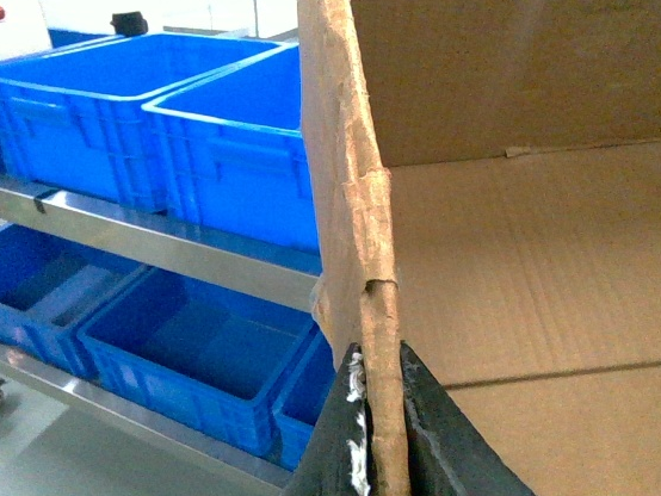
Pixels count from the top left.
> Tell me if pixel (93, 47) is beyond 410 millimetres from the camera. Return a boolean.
true
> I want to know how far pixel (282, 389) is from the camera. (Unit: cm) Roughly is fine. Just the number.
91
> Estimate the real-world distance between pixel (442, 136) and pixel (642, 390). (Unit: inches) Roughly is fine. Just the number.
7
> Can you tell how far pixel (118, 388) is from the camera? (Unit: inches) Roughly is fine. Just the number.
41
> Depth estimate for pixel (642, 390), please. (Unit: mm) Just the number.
260
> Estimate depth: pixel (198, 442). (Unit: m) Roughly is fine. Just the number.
0.95
